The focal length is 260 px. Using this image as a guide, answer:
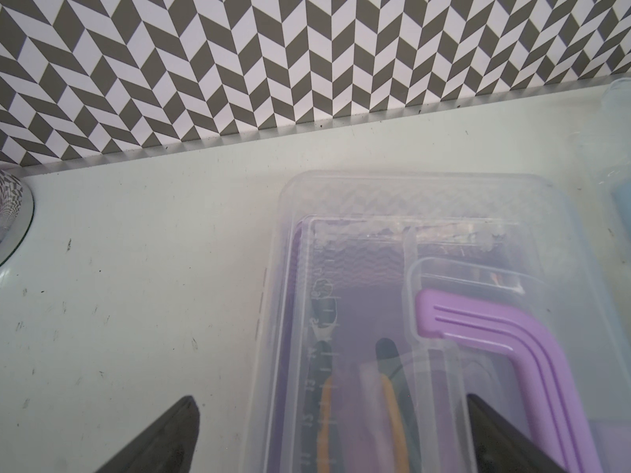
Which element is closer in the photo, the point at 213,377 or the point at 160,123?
the point at 213,377

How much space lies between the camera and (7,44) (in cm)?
24.4

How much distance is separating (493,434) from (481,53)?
0.401 meters

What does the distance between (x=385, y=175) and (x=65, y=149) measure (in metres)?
0.400

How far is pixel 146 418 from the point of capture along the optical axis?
193mm

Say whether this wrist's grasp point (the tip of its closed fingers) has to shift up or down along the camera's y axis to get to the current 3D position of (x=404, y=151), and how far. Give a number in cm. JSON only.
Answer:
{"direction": "up", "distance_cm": 15.1}

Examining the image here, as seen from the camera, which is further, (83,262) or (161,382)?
(83,262)

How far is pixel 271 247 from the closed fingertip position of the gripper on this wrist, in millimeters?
180

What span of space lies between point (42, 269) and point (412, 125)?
44.3 centimetres

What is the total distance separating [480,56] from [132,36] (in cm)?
39.0

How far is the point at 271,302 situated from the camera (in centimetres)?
23.5

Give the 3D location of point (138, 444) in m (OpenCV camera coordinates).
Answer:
(-0.049, 0.054, 0.070)

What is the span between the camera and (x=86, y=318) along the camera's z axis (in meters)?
0.229

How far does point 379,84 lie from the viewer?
34.0 cm

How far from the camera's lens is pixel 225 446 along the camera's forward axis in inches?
7.28

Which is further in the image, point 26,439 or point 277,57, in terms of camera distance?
point 277,57

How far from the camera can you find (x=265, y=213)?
287 millimetres

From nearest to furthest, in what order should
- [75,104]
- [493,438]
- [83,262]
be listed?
[493,438] → [83,262] → [75,104]

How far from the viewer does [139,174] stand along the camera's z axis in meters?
0.315

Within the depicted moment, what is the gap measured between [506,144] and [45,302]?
52.0cm

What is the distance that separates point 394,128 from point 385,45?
0.283ft

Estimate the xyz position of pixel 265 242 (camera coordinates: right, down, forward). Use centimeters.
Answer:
(-5.0, 0.7, 26.7)

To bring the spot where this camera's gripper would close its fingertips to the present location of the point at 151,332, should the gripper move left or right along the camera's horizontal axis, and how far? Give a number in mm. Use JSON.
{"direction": "left", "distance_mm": 140}

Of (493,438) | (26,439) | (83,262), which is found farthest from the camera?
(83,262)

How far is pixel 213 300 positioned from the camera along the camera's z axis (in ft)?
0.777

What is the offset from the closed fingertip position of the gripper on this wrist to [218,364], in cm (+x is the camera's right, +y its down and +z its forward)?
(-7.6, 4.5, 11.7)

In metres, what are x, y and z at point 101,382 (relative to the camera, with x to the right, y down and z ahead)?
(-0.174, 0.111, 0.204)
